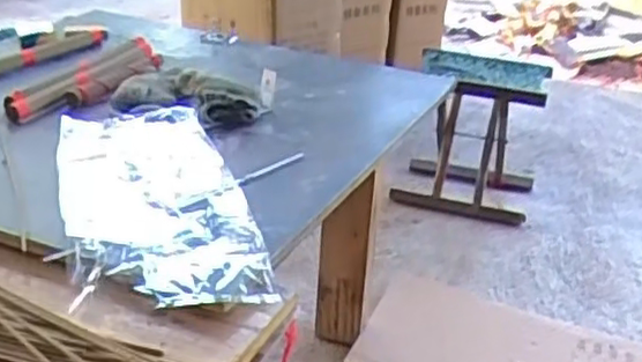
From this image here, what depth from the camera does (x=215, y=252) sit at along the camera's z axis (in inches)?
26.75

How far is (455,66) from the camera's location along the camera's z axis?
5.390 feet

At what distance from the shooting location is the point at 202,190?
2.529 ft

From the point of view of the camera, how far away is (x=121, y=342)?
0.59m

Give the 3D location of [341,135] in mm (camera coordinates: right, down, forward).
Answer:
(25, -56, 961)

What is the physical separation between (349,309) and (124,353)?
70.2cm

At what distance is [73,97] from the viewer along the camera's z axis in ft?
3.24

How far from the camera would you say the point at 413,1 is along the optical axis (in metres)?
2.12

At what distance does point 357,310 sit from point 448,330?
0.16 meters

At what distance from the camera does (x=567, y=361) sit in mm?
1246

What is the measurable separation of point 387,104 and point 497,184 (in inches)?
30.90

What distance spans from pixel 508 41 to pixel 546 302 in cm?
146.4

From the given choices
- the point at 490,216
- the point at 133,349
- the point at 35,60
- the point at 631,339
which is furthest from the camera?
the point at 490,216

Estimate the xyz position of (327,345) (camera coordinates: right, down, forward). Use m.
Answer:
(0.010, 0.267, 1.262)

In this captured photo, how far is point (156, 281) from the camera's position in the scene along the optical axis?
62.9 cm

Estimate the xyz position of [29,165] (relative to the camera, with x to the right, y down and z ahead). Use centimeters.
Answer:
(-31.1, -1.6, 82.9)

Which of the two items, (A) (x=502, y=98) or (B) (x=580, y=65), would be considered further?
(B) (x=580, y=65)

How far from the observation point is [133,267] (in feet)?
2.10

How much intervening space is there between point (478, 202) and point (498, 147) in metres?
0.13

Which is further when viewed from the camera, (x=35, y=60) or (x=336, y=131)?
(x=35, y=60)

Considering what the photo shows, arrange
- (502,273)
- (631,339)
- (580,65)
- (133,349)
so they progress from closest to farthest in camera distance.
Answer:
1. (133,349)
2. (631,339)
3. (502,273)
4. (580,65)

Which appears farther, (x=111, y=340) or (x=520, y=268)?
(x=520, y=268)

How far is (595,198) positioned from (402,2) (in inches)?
28.17
